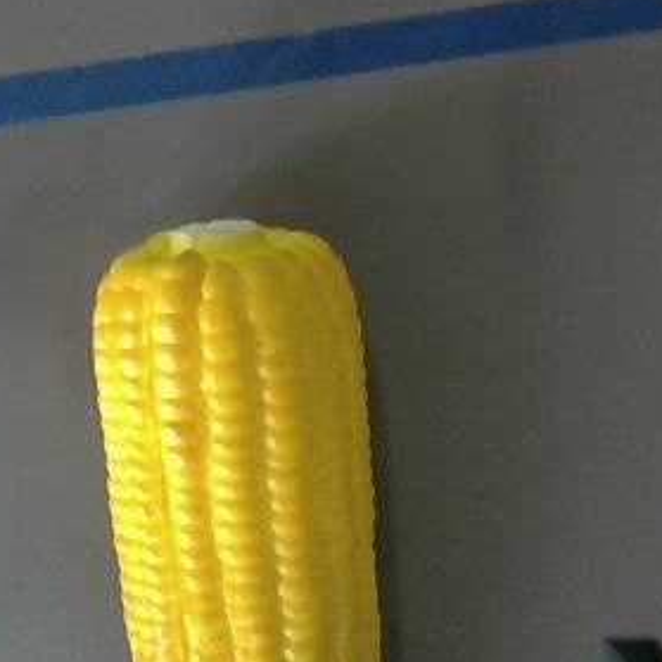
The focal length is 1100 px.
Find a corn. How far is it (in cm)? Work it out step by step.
Position in the image: (226, 333)
Endpoints: (117, 545), (370, 527)
Size in pixels = √((370 − 117)² + (545 − 527)²) = 254 px
True size ≈ 4.8 cm
Depth = focal length × true size / size in pixels = 1100 × 4.8 / 254 = 20.8 cm
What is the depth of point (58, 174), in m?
0.224
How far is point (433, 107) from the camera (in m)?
0.222
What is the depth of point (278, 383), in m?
0.191
